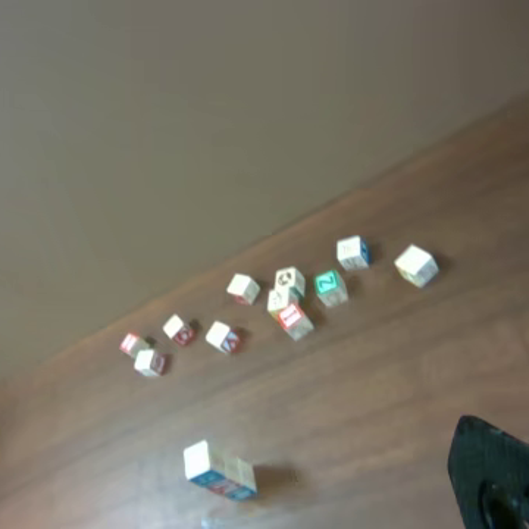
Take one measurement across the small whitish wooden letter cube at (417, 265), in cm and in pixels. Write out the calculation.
True size ≈ 4.1 cm
Endpoints: (404, 252), (430, 278)
Apparent size = sqrt((430 - 404)^2 + (278 - 252)^2) = 37 px
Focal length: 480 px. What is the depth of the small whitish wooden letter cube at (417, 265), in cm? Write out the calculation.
Depth = focal length * true size / apparent size = 480 * 4.1 / 37 = 53.2 cm
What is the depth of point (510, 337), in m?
0.47
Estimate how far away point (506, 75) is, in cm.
60.9
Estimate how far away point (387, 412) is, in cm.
49.3
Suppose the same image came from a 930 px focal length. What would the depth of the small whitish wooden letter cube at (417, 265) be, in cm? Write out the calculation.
Depth = focal length * true size / apparent size = 930 * 4.1 / 37 = 103.1 cm
